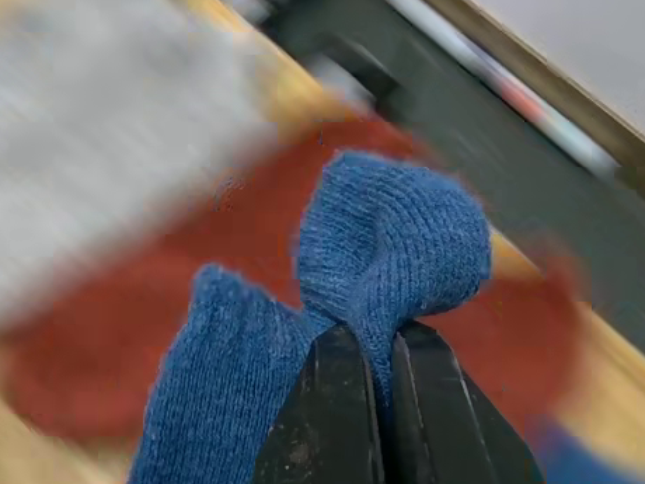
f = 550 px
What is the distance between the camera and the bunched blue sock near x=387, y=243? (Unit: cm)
10.1

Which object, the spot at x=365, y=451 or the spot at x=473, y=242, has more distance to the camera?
spot at x=473, y=242

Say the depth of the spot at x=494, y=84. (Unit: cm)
109.3

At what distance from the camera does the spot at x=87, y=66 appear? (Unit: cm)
26.1

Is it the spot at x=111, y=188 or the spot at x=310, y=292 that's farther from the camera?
spot at x=111, y=188

